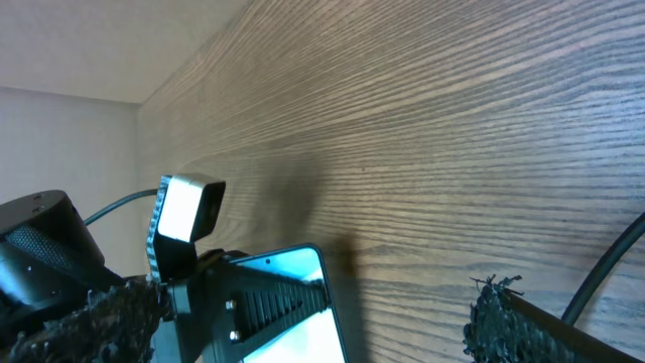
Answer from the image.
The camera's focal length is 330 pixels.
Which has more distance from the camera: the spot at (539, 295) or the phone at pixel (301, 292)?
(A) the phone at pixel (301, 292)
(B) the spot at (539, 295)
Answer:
A
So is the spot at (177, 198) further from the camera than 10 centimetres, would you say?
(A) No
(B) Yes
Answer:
B
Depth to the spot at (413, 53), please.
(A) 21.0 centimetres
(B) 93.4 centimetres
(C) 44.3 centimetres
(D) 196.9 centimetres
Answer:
A
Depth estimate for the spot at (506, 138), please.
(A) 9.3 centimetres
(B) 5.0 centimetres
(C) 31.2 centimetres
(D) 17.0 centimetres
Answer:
D
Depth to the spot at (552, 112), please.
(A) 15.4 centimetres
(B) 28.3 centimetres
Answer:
A
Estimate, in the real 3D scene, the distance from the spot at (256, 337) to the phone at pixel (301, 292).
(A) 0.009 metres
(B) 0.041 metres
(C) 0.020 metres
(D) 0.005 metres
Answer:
B
